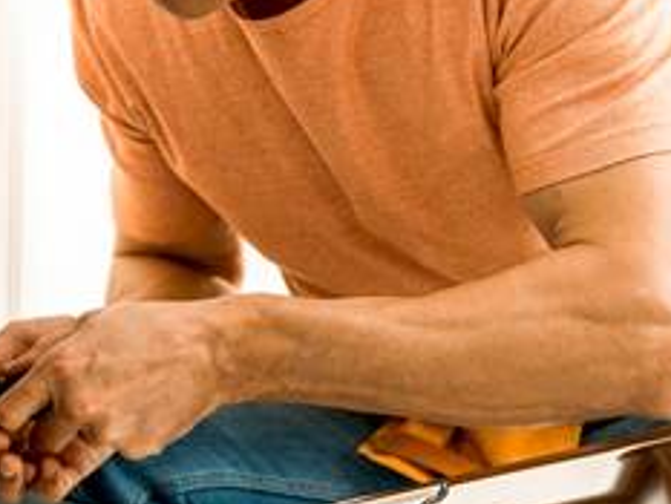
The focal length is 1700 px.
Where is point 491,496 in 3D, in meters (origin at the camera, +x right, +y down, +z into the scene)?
(0.08, 0.13, 0.91)

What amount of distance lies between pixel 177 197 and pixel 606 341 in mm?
485

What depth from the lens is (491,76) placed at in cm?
116

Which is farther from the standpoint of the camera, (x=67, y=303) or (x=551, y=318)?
(x=67, y=303)

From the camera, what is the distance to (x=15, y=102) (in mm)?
1254

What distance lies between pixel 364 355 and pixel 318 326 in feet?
0.11

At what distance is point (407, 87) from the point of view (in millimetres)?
1182

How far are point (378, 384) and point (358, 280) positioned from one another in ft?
1.12

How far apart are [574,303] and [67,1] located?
56cm

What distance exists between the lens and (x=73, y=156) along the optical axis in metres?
1.59

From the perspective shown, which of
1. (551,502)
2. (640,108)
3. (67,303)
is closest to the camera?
(551,502)

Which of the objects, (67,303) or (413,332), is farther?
(67,303)

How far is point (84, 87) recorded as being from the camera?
4.40ft

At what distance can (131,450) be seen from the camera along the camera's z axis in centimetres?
94

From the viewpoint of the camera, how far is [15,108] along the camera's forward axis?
4.12 feet

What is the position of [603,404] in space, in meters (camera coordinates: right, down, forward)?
(0.16, 0.09, 1.04)

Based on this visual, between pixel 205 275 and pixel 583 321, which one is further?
pixel 205 275

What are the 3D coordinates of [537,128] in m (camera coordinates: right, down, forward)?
(0.13, -0.08, 1.08)

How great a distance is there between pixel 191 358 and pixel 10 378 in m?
0.12

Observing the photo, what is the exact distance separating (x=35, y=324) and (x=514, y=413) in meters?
0.29

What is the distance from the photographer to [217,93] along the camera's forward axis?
126 cm

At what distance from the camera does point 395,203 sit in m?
1.24

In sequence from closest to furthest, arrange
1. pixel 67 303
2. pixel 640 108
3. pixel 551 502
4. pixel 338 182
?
1. pixel 551 502
2. pixel 640 108
3. pixel 338 182
4. pixel 67 303
